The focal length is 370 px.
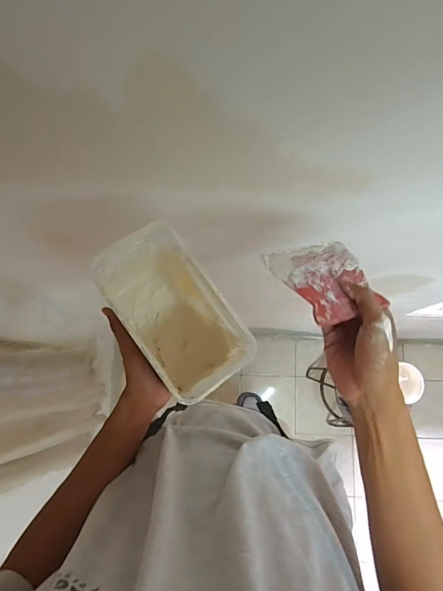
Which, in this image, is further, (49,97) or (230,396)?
(230,396)

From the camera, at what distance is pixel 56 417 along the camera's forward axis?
1.015m

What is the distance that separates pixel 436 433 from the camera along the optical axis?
2.003 meters

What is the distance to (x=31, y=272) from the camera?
101.9 cm

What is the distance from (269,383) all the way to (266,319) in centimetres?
36.5

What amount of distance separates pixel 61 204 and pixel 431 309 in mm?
1266

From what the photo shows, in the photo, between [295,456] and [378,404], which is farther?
[295,456]

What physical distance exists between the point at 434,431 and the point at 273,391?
0.911m

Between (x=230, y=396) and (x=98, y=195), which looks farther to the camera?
(x=230, y=396)

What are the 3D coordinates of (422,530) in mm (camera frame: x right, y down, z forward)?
(188, 220, 343)

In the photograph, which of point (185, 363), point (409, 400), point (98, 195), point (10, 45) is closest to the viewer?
point (185, 363)

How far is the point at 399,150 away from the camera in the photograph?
86.8cm

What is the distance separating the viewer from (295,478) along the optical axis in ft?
1.440

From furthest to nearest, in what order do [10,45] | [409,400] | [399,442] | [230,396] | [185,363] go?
[230,396], [409,400], [10,45], [185,363], [399,442]

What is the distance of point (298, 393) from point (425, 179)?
1.387 metres

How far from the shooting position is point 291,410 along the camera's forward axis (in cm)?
197.8

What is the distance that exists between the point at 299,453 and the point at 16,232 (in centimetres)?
80.9

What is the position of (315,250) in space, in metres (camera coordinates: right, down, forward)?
(0.112, -0.054, 0.437)

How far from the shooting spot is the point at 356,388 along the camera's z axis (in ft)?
1.218

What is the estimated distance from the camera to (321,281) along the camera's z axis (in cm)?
40.2

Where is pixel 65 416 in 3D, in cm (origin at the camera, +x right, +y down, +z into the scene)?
(-44.3, 34.3, 103.9)

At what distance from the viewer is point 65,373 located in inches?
51.44

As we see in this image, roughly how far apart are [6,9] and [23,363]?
84.6 centimetres
